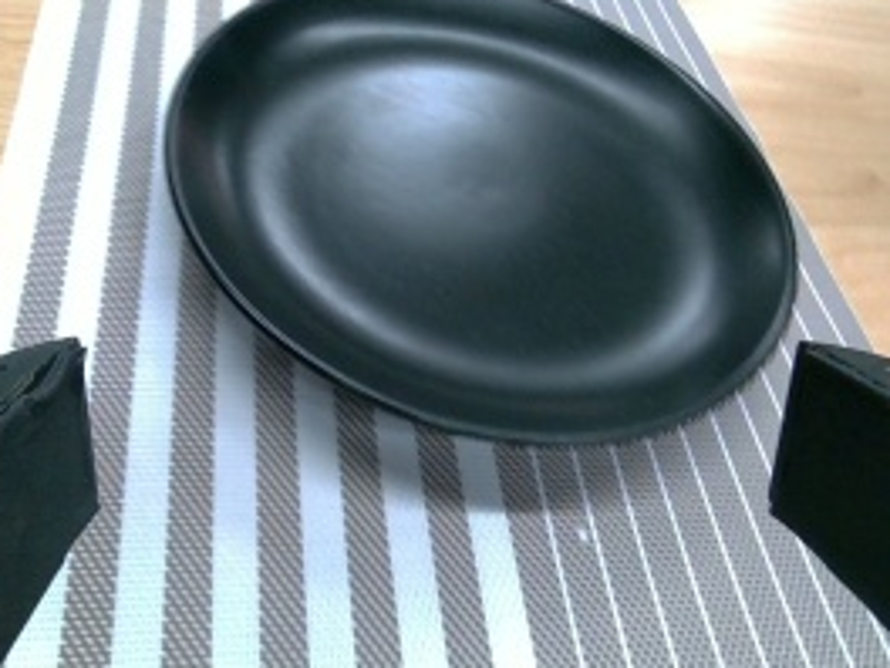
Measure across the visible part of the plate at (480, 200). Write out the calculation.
Actual size ≈ 20.2 cm
Edge pixels: (189, 61), (768, 351)
Apparent size = √((768 - 189)² + (351 - 61)²) = 648 px
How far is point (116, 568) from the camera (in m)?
0.176
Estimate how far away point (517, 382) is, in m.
0.220
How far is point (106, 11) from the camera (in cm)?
29.0
